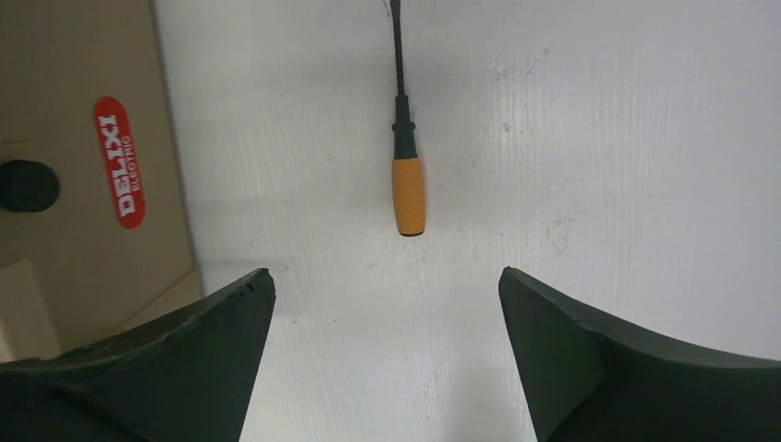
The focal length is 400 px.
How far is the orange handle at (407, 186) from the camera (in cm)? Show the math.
Actual span ≈ 5.3 cm
Endpoints: (405, 159), (412, 235)
Apparent span = √((412 − 405)² + (235 − 159)²) = 76 px
Distance from the camera = focal length × actual span / apparent span = 400 × 5.3 / 76 = 27.9 cm
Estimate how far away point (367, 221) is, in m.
0.302
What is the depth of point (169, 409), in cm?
7.8
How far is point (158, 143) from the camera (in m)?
0.269
